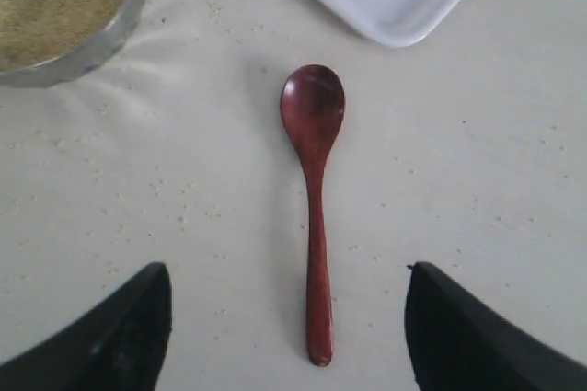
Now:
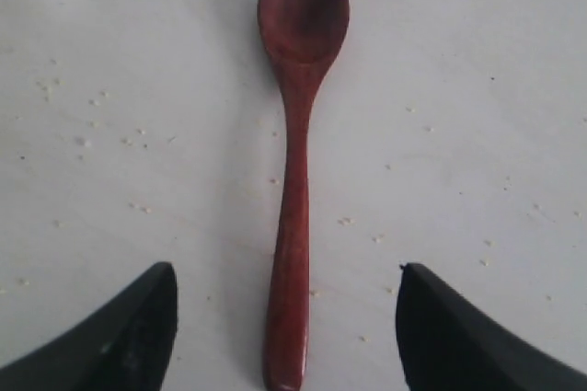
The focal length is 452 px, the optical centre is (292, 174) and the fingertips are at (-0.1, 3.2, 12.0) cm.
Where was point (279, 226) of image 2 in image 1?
[308, 258]
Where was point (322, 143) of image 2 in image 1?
[333, 194]
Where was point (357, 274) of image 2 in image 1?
[364, 283]
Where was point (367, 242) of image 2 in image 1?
[370, 261]
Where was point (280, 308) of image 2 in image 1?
[313, 310]
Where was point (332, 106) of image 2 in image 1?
[339, 166]
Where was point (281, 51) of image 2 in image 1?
[299, 137]
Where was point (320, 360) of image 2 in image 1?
[344, 341]
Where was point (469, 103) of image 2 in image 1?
[443, 147]
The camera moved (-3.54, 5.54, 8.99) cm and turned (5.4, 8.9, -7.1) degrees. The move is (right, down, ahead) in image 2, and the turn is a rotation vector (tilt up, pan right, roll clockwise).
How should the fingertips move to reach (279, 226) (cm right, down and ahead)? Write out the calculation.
Match in image 1: (308, 258)
Lens distortion: small
With the camera's turn undone = (308, 258) rotated by (-5.4, -8.9, 7.1) degrees = (224, 301)
Shift in y = 301 - 226 = 75 px
Pixels from centre = 301 - 174 = 127 px
Depth = (focal length × move down - pixels from centre × move ahead) / shift = (452 × 5.54 - 127 × 8.99) / 75 = (2504.08 - 1141.73) / 75 = 1362.35 / 75 = 18.2 cm
Right of the camera = (x - centre x) × depth / focal length = (279 - 292) × 18.2 / 452 = -0.5 cm
Down from the camera = (y - centre y) × depth / focal length = (226 - 174) × 18.2 / 452 = 2.1 cm
From the fingertips = (right, down, depth) - fingertips = (-0.5, 2.1, 18.2) - (-0.1, 3.2, 12.0) = (-0.4, -1.1, 6.2) cm
Is that point where the fingertips would close? no
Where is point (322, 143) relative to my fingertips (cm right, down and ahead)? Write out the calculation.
Match in image 1: (333, 194)
Lens distortion: small
With the camera's turn undone = (333, 194) rotated by (-5.4, -8.9, 7.1) degrees = (257, 238)
Shift in y = 238 - 143 = 95 px
Pixels from centre = 238 - 174 = 64 px
Depth = (focal length × move down - pixels from centre × move ahead) / shift = (452 × 5.54 - 64 × 8.99) / 95 = (2504.08 - 575.36) / 95 = 1928.72 / 95 = 20.3 cm
Right of the camera = (x - centre x) × depth / focal length = (322 - 292) × 20.3 / 452 = 1.3 cm
Down from the camera = (y - centre y) × depth / focal length = (143 - 174) × 20.3 / 452 = -1.4 cm
From the fingertips = (right, down, depth) - fingertips = (1.3, -1.4, 20.3) - (-0.1, 3.2, 12.0) = (1.4, -4.6, 8.3) cm
Is that point where the fingertips would close? no
